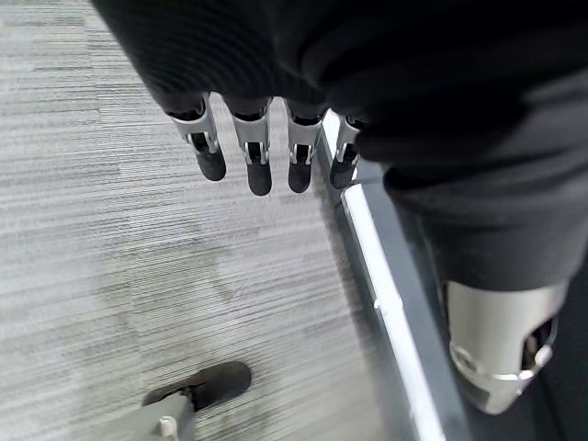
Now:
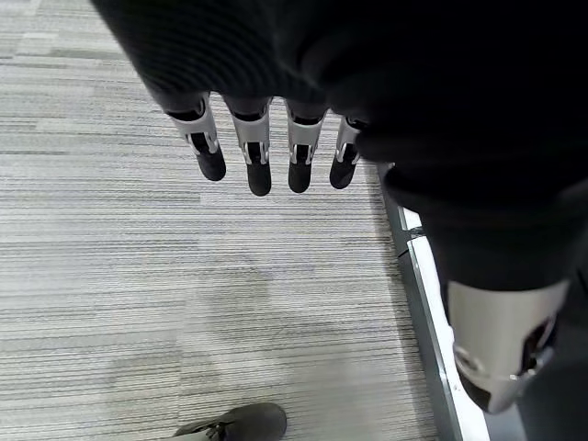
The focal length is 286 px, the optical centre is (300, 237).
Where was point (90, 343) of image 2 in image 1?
[30, 342]
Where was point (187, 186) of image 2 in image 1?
[102, 157]
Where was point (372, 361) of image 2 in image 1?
[320, 304]
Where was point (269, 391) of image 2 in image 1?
[231, 349]
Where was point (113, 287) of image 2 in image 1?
[40, 281]
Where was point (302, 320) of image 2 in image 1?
[254, 280]
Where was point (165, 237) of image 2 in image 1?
[89, 218]
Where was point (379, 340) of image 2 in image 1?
[324, 285]
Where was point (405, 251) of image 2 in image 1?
[340, 203]
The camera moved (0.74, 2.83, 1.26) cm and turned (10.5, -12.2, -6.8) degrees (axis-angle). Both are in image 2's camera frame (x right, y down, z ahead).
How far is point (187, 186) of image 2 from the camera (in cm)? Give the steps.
Match in image 1: (102, 157)
Lens distortion: small
Corrected for the turn = (102, 157) rotated by (-10.5, 12.2, 6.8) degrees = (193, 201)
Shift in y = 201 - 186 = 15 px
Pixels from centre = 201 - 237 = -36 px
Depth = (focal length * move down - pixels from centre * move ahead) / shift = (286 * 2.83 - (-36) * 1.26) / 15 = (809.38 - (-45.36)) / 15 = 854.74 / 15 = 57.0 cm
